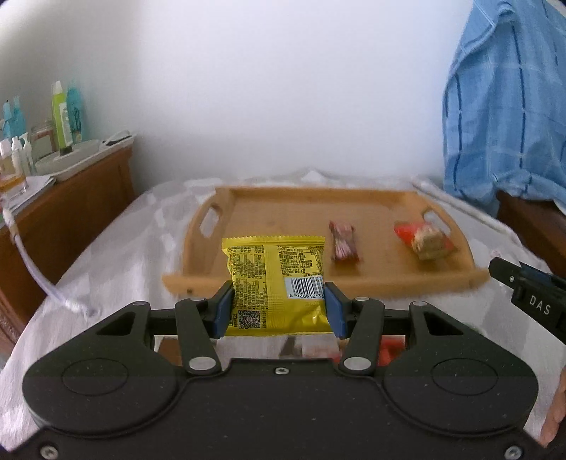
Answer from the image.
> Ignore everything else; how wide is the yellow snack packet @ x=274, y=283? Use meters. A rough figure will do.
0.05 m
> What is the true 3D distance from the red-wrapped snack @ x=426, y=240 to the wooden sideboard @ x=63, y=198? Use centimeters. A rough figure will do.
56 cm
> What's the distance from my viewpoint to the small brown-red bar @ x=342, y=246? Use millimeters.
306 mm
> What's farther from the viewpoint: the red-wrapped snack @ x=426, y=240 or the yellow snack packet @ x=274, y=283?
the red-wrapped snack
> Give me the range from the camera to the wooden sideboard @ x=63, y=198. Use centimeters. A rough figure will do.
35 cm
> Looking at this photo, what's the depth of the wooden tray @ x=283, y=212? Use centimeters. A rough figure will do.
42 cm
